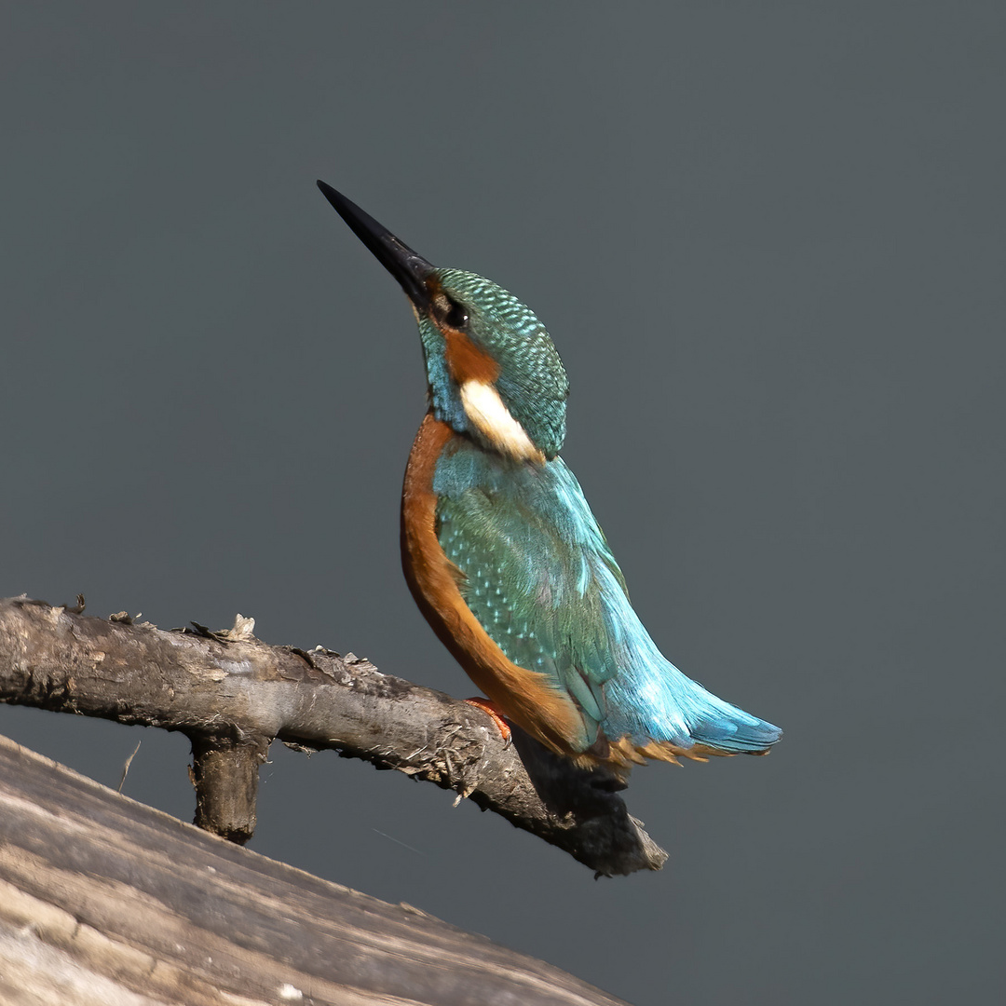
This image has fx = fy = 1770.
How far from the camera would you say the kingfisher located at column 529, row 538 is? 386 millimetres
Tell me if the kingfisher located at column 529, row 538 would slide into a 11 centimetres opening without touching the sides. Yes
